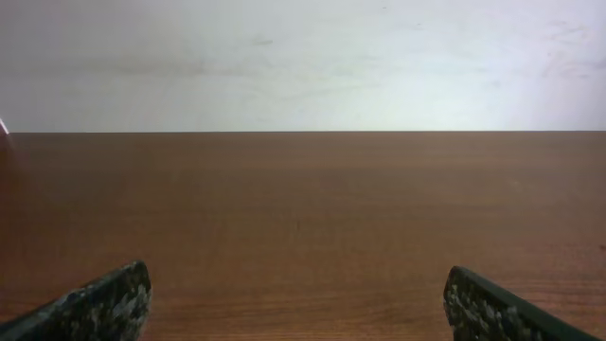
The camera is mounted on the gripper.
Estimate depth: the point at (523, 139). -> 602 mm.
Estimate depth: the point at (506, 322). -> 70 mm.
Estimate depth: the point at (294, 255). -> 333 mm.
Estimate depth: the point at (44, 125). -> 608 mm.
